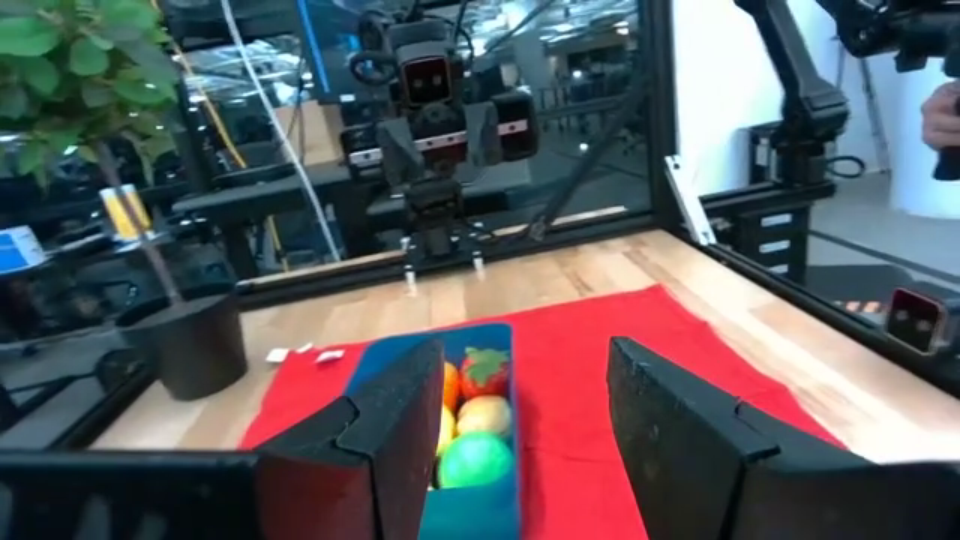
(1) In order to align with the tupperware at (473, 449), should the arm translate left or right?
(A) right
(B) left
Solution: B
(2) Vertical misalignment, gripper frame, to the tupperware at (473, 449): how much and which way?
(A) up: 5.7 inches
(B) down: 5.7 inches
Solution: B
(3) How far does the hand need to go straight ahead to be even with the tupperware at (473, 449)?
(A) 10.9 inches
(B) 5.7 inches
Solution: B
